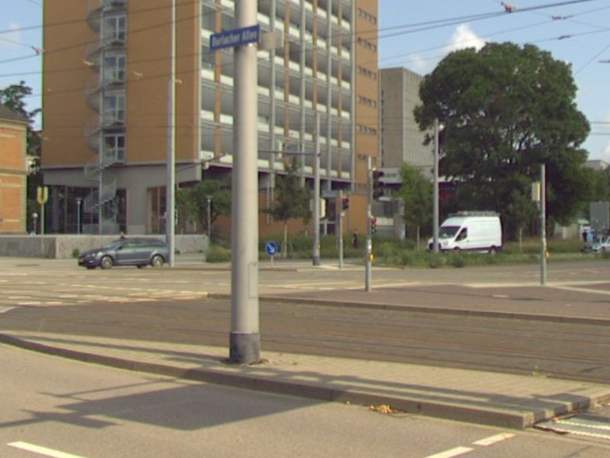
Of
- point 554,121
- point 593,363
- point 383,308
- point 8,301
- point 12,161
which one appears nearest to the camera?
point 593,363

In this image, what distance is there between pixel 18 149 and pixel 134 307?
57801mm

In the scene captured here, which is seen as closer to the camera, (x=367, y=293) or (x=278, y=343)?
(x=278, y=343)

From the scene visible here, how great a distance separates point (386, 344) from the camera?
43.0 ft

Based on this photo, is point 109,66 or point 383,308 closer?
point 383,308

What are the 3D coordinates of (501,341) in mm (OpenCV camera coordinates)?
(3002, 1667, 13384)

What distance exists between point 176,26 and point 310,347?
68299 mm

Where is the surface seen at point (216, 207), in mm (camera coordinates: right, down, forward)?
(-7638, -1844, 74870)

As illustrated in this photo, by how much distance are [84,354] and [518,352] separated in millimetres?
5959

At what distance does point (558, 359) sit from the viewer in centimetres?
1175

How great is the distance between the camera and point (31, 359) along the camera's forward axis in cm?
1116

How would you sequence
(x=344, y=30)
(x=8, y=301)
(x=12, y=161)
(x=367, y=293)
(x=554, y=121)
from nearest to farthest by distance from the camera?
1. (x=344, y=30)
2. (x=8, y=301)
3. (x=367, y=293)
4. (x=12, y=161)
5. (x=554, y=121)

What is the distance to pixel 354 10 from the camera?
908 centimetres

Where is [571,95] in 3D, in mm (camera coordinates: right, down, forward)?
(23817, -11611, 77769)

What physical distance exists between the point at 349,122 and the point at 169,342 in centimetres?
540

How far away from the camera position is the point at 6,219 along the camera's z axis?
7137 centimetres

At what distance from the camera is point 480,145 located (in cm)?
7910

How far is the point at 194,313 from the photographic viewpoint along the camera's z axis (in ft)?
58.4

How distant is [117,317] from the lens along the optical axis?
1697 cm

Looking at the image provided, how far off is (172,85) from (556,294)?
59052 mm

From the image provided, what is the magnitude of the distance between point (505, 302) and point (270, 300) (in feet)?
17.9

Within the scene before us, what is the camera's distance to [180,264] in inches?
1459

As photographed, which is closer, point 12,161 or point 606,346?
point 606,346
